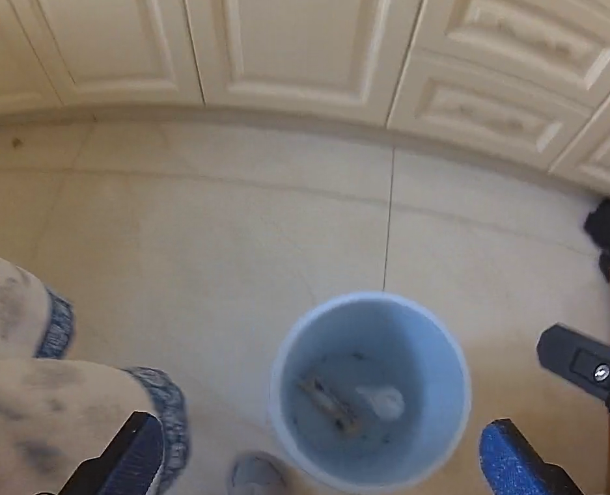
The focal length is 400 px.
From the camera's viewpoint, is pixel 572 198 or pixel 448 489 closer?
pixel 448 489

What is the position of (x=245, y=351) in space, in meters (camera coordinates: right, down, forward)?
(-0.105, 0.179, 0.699)

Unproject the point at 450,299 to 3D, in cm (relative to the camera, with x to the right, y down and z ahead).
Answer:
(27.8, 9.5, 75.2)

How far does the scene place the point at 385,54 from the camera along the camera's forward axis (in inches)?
25.61

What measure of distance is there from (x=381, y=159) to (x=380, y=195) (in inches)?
3.73

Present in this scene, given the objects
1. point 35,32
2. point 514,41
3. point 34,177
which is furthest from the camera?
point 34,177

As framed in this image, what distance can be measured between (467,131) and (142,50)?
0.661m

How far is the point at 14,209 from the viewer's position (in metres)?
0.818

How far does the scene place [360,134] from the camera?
0.881 meters

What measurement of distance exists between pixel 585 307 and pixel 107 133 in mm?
1175

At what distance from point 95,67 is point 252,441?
0.808m

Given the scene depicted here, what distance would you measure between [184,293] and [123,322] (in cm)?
13.1

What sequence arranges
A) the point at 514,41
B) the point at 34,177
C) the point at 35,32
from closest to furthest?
the point at 514,41 < the point at 35,32 < the point at 34,177

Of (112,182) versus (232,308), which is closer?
(232,308)

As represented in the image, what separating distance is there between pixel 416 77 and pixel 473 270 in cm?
39.2

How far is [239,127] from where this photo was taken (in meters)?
0.904

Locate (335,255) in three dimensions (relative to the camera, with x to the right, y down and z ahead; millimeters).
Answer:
(58, 15, 781)

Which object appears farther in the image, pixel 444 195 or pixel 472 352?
pixel 444 195

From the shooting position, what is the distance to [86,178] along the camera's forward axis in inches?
33.33

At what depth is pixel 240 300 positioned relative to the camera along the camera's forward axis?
29.01 inches

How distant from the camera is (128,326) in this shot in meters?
0.710

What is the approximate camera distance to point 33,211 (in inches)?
32.01

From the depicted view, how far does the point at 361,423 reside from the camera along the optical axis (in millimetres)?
587
